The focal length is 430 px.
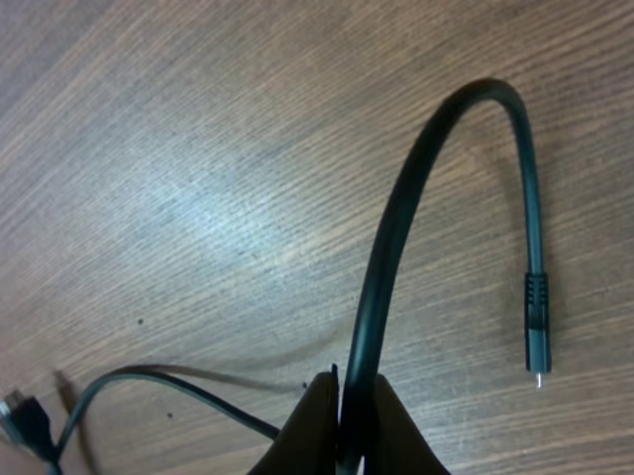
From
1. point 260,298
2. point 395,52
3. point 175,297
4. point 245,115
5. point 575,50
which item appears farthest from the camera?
point 175,297

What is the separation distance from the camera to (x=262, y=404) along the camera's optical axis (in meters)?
0.238

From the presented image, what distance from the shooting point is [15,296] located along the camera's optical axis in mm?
296

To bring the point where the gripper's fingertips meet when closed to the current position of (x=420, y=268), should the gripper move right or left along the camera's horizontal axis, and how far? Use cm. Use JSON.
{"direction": "right", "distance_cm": 3.8}

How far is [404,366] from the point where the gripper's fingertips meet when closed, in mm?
112

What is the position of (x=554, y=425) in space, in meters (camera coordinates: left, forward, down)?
(-0.103, 0.177, 0.082)

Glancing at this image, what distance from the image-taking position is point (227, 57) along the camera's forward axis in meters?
0.194

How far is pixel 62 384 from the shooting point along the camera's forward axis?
300 millimetres

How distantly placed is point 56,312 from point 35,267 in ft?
0.101

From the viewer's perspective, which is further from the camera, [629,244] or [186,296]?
[186,296]

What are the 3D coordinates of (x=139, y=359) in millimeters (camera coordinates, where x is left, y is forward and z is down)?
(106, 266, 73)

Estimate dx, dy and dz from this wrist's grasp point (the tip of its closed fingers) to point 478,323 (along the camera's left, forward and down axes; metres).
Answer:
(-0.062, 0.085, 0.003)

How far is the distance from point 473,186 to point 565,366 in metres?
0.085

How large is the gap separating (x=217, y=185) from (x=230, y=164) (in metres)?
0.013

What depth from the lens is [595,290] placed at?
15.8 cm

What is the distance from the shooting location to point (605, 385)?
0.165 meters

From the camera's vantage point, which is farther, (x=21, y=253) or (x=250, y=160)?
(x=21, y=253)

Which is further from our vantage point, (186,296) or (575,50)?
(186,296)

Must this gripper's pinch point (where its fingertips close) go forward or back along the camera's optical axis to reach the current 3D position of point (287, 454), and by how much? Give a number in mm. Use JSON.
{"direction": "back", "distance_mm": 34}

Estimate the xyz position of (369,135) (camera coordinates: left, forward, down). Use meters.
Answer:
(-0.022, 0.178, -0.043)

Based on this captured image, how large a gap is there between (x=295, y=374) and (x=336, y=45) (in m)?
0.159

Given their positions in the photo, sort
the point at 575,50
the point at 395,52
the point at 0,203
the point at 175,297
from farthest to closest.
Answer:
1. the point at 0,203
2. the point at 175,297
3. the point at 395,52
4. the point at 575,50

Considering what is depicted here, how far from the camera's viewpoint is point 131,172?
0.232 meters

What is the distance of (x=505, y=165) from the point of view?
0.160 m

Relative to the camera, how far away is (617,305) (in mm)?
156
